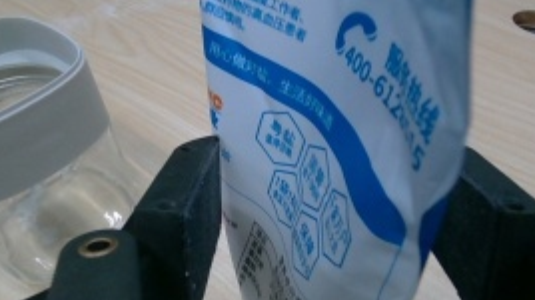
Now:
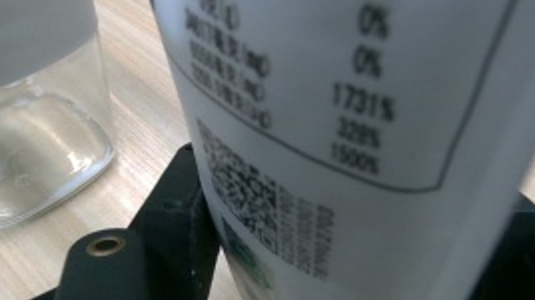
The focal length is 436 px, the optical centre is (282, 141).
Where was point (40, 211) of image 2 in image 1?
hidden
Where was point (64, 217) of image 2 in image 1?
hidden
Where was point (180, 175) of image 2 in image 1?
on the gripper
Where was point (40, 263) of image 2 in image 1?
out of view
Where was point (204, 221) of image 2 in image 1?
on the gripper
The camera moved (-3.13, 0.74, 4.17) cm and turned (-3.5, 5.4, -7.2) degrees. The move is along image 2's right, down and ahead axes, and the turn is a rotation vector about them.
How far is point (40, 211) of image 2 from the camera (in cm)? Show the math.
Same point in image 1: hidden, so can't triangulate
Estimated depth ≈ 17.1 cm
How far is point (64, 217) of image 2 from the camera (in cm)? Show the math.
Same point in image 1: hidden, so can't triangulate
Estimated depth ≈ 17.5 cm
